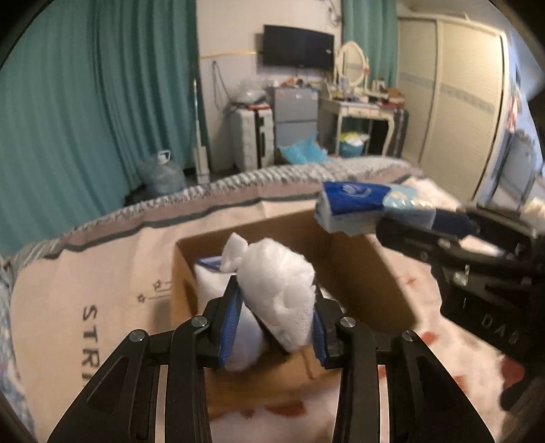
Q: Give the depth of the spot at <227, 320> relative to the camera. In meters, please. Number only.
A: 0.078
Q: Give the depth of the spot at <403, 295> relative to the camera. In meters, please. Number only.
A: 0.164
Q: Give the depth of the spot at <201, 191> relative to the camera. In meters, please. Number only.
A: 0.446
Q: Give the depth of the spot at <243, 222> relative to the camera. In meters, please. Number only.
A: 0.369
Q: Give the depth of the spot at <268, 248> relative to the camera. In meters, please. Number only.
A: 0.102
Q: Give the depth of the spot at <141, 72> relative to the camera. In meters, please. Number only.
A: 1.159
